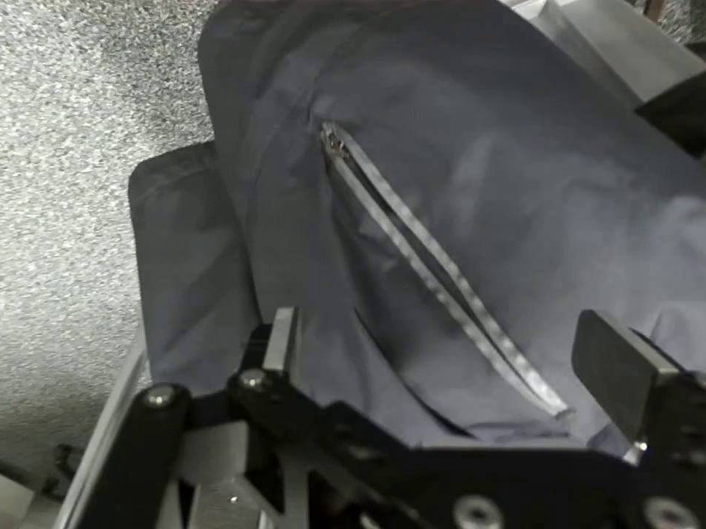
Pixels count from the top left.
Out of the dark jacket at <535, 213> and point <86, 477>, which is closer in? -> Looks like the dark jacket at <535, 213>.
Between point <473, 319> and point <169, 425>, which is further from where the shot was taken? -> Point <473, 319> is deeper.
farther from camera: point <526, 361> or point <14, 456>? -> It's point <14, 456>.
